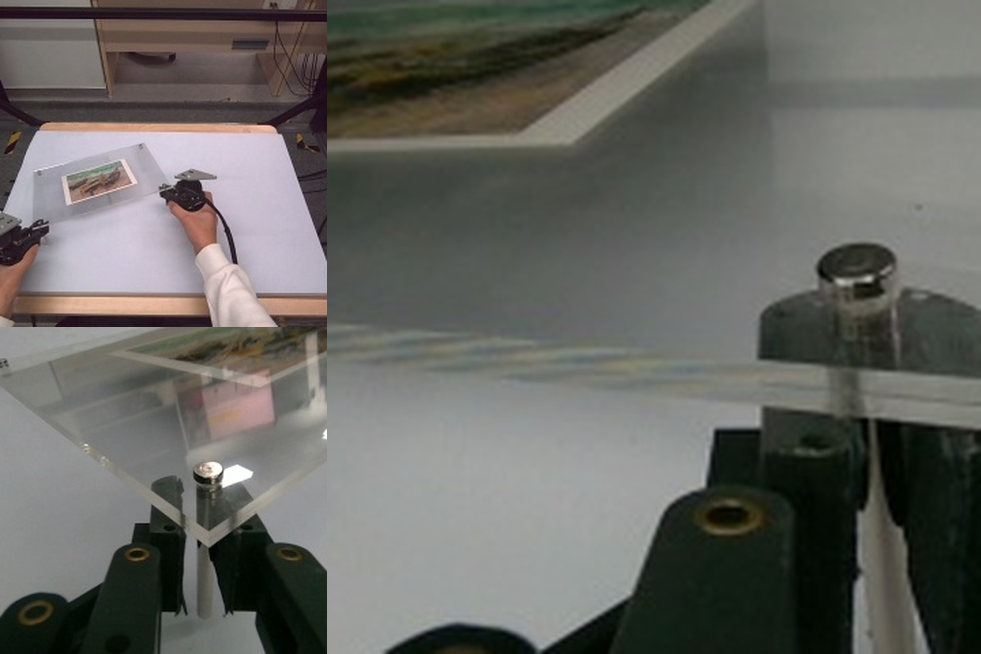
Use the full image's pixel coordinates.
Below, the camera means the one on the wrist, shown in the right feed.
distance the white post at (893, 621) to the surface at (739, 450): 1 inch.
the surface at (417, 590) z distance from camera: 7 inches.
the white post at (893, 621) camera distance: 4 inches.
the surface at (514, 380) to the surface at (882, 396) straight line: 5 inches.
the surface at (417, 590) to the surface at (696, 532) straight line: 4 inches.
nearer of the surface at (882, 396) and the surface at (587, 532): The surface at (882, 396).
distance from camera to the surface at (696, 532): 3 inches.
